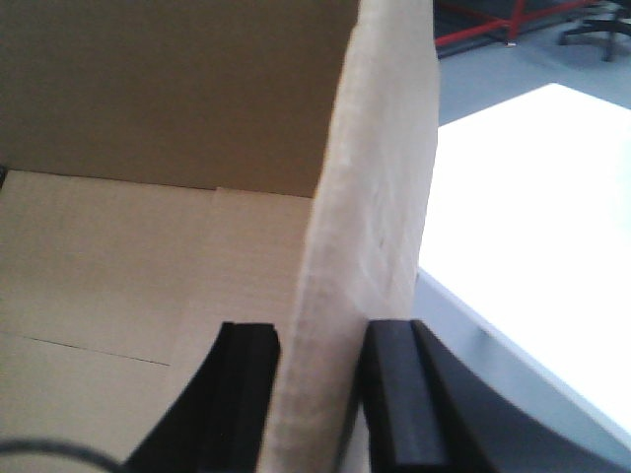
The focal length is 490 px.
### Give the pixel coordinates of the bright white table.
<538, 207>

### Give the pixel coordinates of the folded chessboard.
This photo doesn't show any folded chessboard.

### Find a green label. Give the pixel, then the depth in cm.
This photo doesn't show any green label.

### Report the depth value at the surface at <195, 446>. Tell me briefly.
The depth is 7.4 cm.

